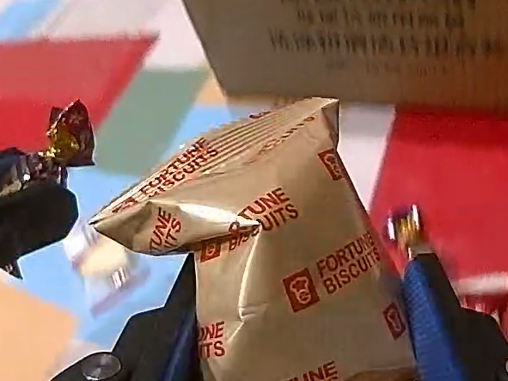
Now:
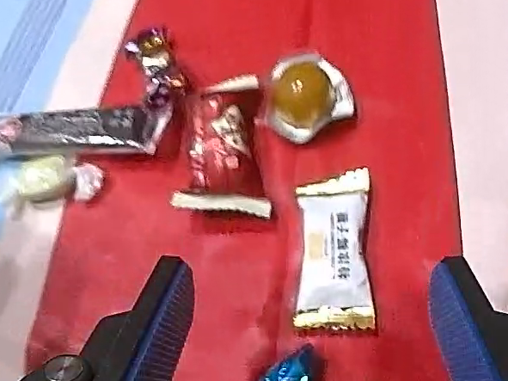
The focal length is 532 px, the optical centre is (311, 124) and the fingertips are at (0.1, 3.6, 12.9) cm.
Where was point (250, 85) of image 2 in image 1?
[500, 281]
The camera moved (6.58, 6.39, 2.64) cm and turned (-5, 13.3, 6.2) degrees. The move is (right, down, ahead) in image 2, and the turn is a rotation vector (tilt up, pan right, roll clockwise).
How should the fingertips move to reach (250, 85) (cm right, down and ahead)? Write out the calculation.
Match in image 1: (500, 281)
Lens distortion: too large to triangulate
Estimated depth ≈ 22.1 cm
Right of the camera = (x − centre x) × depth ÷ focal length = (250 − 311) × 22.1 ÷ 532 = -2.5 cm
Down from the camera = (y − centre y) × depth ÷ focal length = (85 − 124) × 22.1 ÷ 532 = -1.6 cm
From the fingertips = (right, down, depth) − fingertips = (-2.5, -1.6, 22.1) − (0.1, 3.6, 12.9) = (-2.6, -5.2, 9.2) cm
Is that point where the fingertips would close? no
